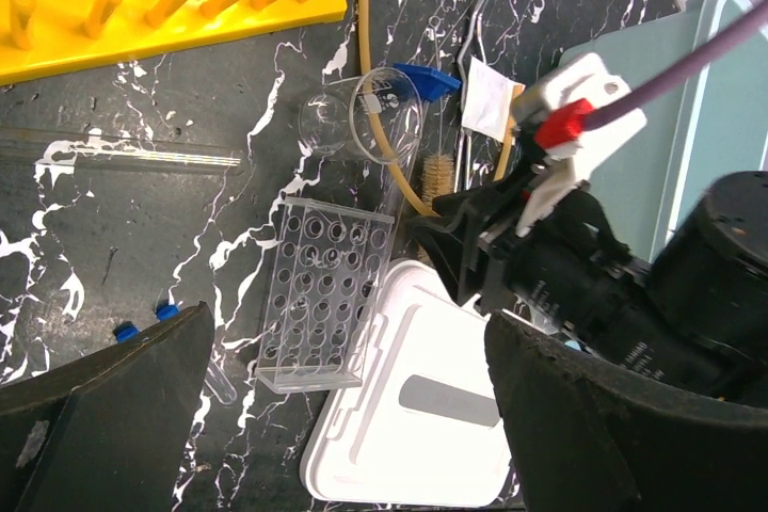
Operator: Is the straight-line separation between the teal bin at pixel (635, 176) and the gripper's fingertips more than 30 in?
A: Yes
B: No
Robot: B
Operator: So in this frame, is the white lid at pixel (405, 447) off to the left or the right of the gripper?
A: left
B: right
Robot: B
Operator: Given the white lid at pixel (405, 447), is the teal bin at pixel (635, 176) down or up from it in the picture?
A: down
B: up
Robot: B
